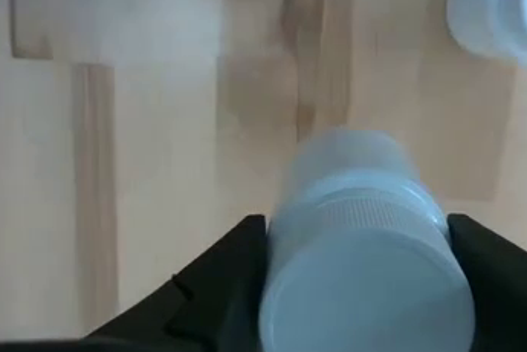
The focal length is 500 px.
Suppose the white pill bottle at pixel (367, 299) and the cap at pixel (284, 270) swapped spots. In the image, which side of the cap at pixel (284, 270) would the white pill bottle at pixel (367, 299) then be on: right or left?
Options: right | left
left
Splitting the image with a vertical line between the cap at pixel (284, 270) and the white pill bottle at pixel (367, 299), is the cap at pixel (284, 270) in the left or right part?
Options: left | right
left
